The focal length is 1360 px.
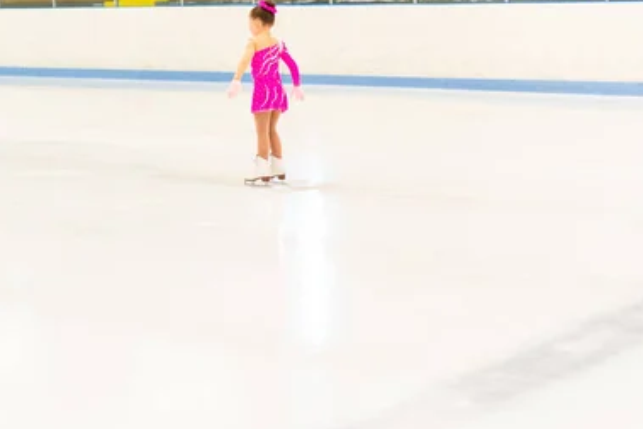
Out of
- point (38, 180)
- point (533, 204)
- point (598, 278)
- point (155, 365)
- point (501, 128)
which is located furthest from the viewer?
point (501, 128)

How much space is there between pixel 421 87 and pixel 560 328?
860cm

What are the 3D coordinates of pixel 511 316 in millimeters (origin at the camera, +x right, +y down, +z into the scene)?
(531, 284, 3832)

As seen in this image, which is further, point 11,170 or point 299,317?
point 11,170

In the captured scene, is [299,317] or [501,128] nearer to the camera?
[299,317]

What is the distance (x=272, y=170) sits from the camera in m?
6.56

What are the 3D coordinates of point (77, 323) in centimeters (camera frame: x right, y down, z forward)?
(-69, 31, 385)

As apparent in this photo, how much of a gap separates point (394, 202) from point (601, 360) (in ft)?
8.63

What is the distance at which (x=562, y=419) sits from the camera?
2.91m

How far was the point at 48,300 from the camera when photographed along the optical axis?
4.14m

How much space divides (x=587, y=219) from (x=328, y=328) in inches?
76.7

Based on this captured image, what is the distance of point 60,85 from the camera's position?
1374 centimetres

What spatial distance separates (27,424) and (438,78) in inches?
369

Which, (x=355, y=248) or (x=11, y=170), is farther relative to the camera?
(x=11, y=170)

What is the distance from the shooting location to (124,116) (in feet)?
33.8

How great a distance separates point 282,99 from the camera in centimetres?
656

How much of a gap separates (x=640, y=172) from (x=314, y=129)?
2.90m

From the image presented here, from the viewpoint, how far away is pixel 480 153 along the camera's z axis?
7.52 meters

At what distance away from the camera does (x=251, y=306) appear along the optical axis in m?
4.03

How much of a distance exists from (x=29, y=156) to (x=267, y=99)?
1962 millimetres

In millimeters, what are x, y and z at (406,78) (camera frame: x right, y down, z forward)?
(762, -1219, 12229)

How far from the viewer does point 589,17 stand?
10942mm

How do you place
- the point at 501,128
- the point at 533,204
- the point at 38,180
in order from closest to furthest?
the point at 533,204
the point at 38,180
the point at 501,128
